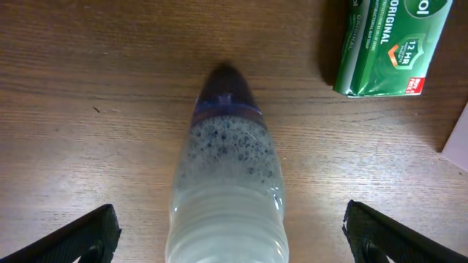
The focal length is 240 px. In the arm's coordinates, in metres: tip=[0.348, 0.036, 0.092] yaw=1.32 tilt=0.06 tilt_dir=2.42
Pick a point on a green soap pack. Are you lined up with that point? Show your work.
Green soap pack: pixel (395, 26)
Going straight down, the gripper lands at: (230, 123)
Error right in the image ≈ 0.097 m
Error up in the image ≈ 0.072 m
Image right, in the arm's axes = (cos(yaw), sin(yaw)) = (cos(1.32), sin(1.32)) = (0.248, 0.969)
Image up, in the arm's axes = (-sin(yaw), cos(yaw)) = (-0.969, 0.248)
Move = error right * image right + error up * image up = 0.097 * (0.248, 0.969) + 0.072 * (-0.969, 0.248) = (-0.046, 0.112) m
Target = tip + move = (0.348, 0.036) + (-0.046, 0.112) = (0.302, 0.148) m
Length of the move = sqrt((-0.046)^2 + 0.112^2) = 0.121 m
Lined up (within 0.02 m)? 0.121 >= 0.02, so no
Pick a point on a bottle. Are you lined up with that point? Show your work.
Bottle: pixel (227, 216)
Going straight down, the gripper lands at: (230, 123)
Error right in the image ≈ -0.002 m
Error up in the image ≈ 0.016 m (as if seen from straight overhead; perspective puts the point's pixel below the landing spot)
Image right, in the arm's axes = (cos(yaw), sin(yaw)) = (cos(1.32), sin(1.32)) = (0.248, 0.969)
Image up, in the arm's axes = (-sin(yaw), cos(yaw)) = (-0.969, 0.248)
Move = error right * image right + error up * image up = -0.002 * (0.248, 0.969) + 0.016 * (-0.969, 0.248) = (-0.016, 0.002) m
Target = tip + move = (0.348, 0.036) + (-0.016, 0.002) = (0.332, 0.038) m
Length of the move = sqrt((-0.016)^2 + 0.002^2) = 0.016 m
Lined up (within 0.02 m)? 0.016 < 0.02, so yes
